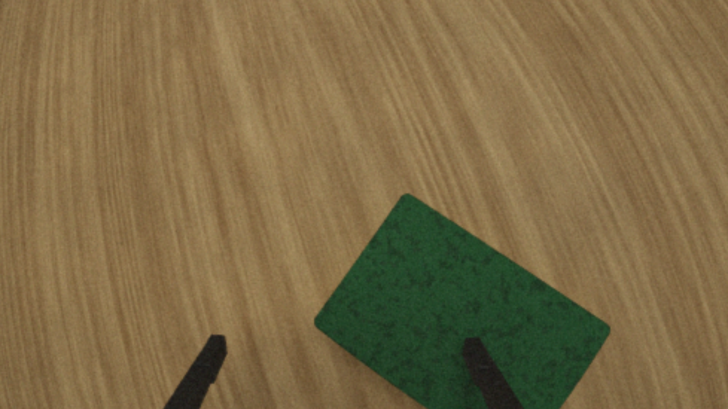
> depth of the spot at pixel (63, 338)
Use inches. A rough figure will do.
Approximately 8 in.
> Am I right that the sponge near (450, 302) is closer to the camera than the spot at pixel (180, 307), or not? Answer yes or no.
yes
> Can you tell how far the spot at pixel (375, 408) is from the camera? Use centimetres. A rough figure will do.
Somewhere near 17 cm.
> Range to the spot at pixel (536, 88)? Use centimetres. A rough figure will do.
It's about 18 cm away.
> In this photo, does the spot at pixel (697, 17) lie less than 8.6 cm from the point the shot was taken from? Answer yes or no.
no
